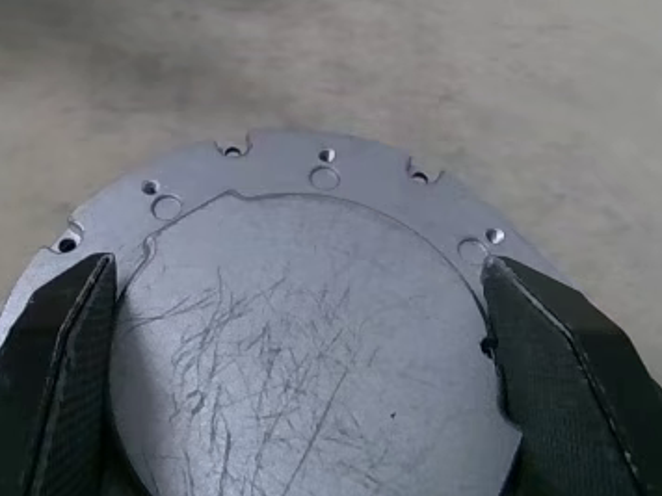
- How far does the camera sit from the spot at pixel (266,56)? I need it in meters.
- Around 0.18 meters.
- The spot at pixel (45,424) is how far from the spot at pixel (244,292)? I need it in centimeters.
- Roughly 4 centimeters in a straight line.
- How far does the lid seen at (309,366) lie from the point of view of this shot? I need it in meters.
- About 0.10 meters.
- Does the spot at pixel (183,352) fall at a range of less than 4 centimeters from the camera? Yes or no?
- no
